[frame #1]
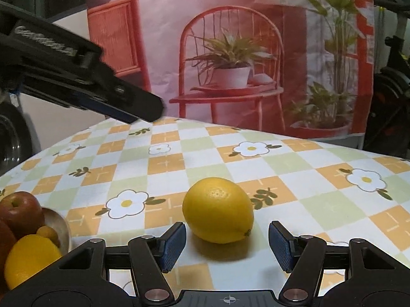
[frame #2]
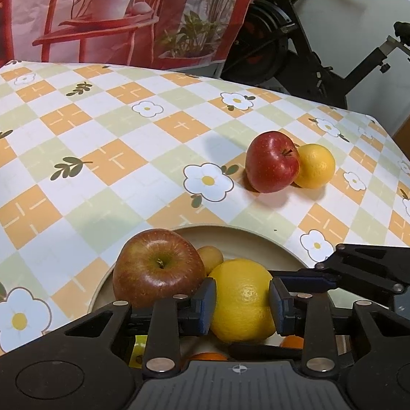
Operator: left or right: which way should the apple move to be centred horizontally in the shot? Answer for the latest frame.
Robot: left
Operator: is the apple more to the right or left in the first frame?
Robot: left
